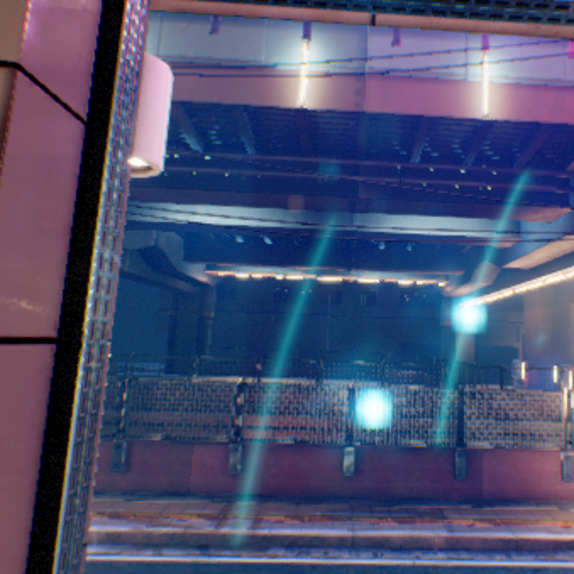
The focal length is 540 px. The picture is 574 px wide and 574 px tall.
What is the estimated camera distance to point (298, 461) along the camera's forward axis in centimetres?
1152

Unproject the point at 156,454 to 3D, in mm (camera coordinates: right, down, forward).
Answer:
(-2500, 3337, 11867)

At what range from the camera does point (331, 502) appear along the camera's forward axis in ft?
36.2

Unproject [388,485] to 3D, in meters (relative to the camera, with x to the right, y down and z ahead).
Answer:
(2.16, 4.04, 11.26)

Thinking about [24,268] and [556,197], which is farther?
[556,197]

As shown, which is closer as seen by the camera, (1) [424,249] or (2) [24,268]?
(2) [24,268]

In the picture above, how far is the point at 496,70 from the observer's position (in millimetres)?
14014

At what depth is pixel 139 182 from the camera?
18.5 m

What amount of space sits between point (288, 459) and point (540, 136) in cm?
1119

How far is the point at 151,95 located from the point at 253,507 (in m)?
9.98

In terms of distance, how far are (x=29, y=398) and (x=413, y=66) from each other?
49.1 ft

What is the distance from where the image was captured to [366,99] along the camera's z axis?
14.4 meters

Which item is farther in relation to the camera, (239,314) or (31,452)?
(239,314)

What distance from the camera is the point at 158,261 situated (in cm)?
3311

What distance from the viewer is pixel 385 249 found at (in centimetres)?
3388

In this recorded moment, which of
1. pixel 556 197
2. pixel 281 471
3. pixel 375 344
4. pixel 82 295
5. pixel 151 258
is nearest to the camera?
pixel 82 295

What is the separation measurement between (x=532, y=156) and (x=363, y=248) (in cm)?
1774

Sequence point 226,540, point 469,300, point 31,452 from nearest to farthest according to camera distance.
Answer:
point 31,452, point 226,540, point 469,300

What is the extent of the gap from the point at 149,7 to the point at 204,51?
14.3 m

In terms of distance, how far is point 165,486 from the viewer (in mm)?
11782

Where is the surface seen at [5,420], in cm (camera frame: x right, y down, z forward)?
(-58, 27, 129)

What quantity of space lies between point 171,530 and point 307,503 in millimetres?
2653

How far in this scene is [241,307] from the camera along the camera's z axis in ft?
184
